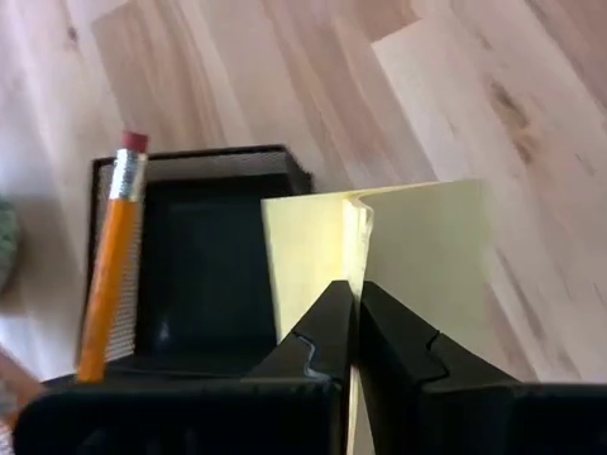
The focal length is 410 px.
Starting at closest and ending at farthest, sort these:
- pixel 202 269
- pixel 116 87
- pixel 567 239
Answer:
1. pixel 567 239
2. pixel 202 269
3. pixel 116 87

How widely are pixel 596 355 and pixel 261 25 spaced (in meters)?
0.263

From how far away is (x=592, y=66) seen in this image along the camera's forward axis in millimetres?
210

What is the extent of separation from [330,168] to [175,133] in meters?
0.103

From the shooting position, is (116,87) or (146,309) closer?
(146,309)

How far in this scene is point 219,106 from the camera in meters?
0.257

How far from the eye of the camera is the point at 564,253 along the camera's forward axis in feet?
0.654

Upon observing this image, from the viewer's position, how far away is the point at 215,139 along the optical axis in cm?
25.4

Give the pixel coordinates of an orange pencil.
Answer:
(116, 247)

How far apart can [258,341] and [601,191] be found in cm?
19.6

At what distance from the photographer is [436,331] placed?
7.4 cm

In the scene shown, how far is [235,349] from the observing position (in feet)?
0.752

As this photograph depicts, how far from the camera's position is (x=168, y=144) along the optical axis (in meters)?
0.261

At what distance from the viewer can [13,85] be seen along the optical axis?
0.973 ft

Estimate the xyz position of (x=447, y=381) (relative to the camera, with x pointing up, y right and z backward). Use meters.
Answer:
(-0.022, 0.020, -0.057)

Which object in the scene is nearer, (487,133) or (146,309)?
(487,133)

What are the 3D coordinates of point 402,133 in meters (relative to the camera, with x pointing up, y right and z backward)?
(0.053, 0.056, -0.228)

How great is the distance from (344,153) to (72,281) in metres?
0.185
